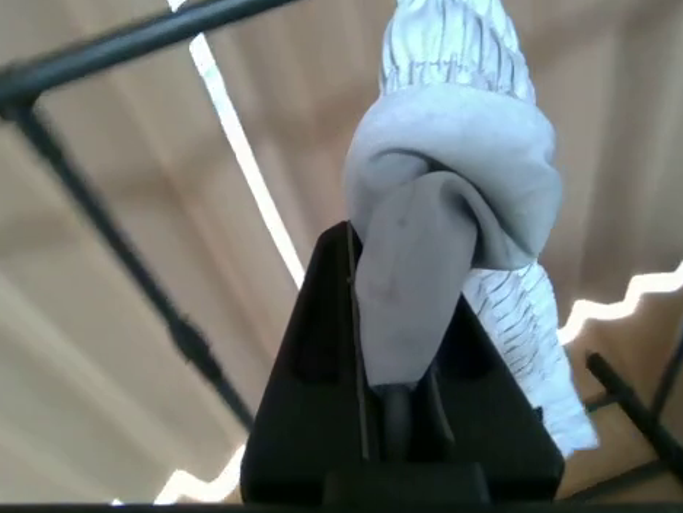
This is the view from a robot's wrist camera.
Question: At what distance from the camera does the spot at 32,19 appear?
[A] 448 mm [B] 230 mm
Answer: A

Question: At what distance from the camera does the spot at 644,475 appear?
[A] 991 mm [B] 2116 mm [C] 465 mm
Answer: A

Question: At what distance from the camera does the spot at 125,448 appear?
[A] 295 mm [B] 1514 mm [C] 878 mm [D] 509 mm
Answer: C

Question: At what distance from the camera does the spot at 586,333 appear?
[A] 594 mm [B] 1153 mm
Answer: B

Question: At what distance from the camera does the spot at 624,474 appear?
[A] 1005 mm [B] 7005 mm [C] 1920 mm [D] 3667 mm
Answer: A

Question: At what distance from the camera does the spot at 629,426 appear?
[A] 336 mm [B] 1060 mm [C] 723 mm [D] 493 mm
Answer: B

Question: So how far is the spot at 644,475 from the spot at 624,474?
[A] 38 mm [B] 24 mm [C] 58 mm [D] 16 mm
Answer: A

